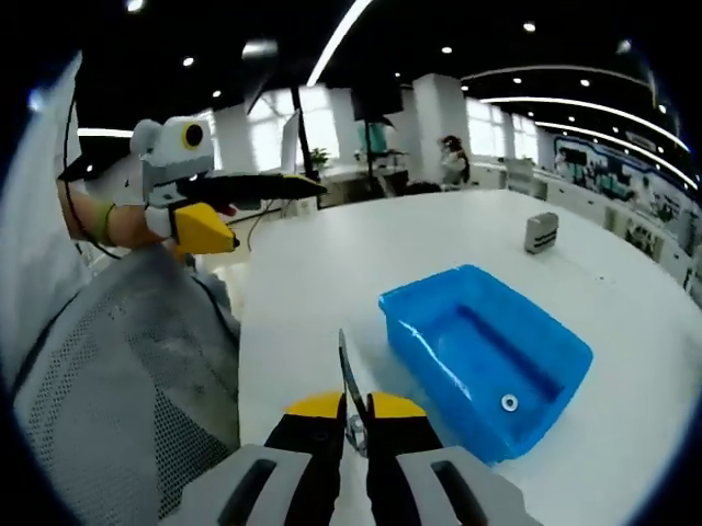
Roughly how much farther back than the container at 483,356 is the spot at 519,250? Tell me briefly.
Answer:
Just about 7.0 in.
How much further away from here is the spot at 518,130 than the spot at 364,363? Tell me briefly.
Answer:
Approximately 142.9 in.
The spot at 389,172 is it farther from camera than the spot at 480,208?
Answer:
Yes.
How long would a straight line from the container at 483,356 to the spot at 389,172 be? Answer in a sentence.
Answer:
My estimate is 86.6 in.
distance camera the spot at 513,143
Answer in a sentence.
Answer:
I'd estimate 156.9 in.
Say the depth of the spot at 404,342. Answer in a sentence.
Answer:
I'd say 7.1 in.
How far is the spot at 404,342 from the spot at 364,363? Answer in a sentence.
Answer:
It comes to 1.8 in.
